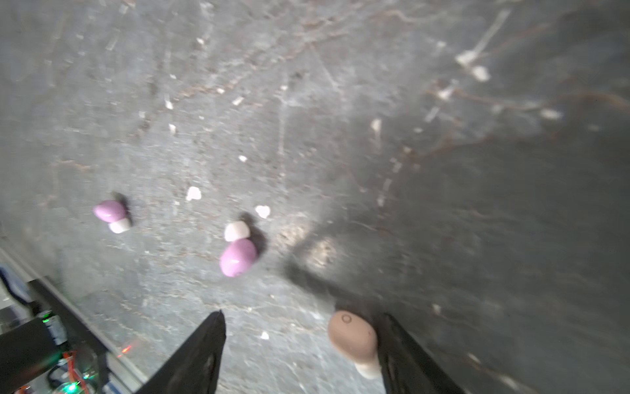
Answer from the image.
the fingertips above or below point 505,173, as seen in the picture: below
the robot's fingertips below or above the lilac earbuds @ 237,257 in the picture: below
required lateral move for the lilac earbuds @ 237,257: left
